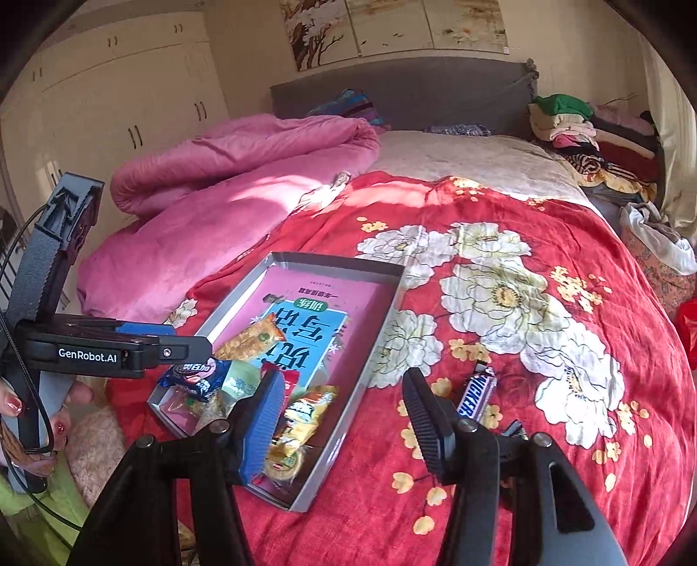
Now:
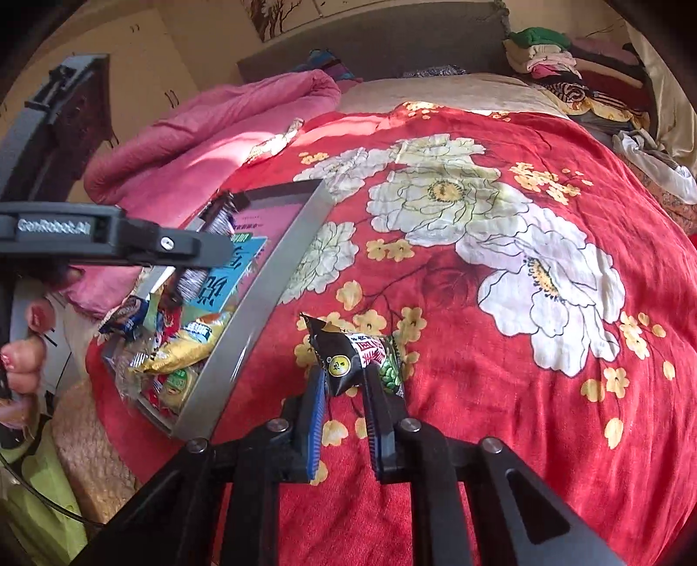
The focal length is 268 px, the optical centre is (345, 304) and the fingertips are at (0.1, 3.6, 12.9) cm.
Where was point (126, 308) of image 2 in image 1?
[195, 365]
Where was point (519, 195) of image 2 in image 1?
[561, 308]
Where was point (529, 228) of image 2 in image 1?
[569, 342]
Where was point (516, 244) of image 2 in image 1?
[560, 357]
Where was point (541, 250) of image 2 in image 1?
[575, 361]
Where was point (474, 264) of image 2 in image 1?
[533, 372]
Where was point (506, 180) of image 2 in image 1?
[552, 290]
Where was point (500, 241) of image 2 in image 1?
[550, 353]
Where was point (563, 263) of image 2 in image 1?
[588, 370]
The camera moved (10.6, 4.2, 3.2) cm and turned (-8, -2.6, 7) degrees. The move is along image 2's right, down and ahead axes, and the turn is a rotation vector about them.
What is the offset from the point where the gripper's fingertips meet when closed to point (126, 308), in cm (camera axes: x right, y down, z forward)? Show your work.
Same point in image 1: (195, 365)
Lens distortion: too large to triangulate
Estimated depth ~ 22.4 cm
Right of the camera ~ -24.3 cm
Down from the camera ~ 0.5 cm
From the fingertips = (right, down, depth) - fingertips = (-24.3, 0.5, 22.4) - (0.1, 3.6, 12.9) = (-24.4, -3.1, 9.5) cm
Would the fingertips close on that exact spot? no
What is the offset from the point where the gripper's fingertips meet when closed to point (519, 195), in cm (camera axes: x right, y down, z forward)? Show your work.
Same point in image 1: (561, 308)
Lens distortion: too large to triangulate
Estimated depth ~ 19.8 cm
Right of the camera ~ 16.4 cm
Down from the camera ~ -10.3 cm
From the fingertips = (right, down, depth) - fingertips = (16.4, -10.3, 19.8) - (0.1, 3.6, 12.9) = (16.3, -13.9, 6.9) cm
Would the fingertips close on that exact spot? no
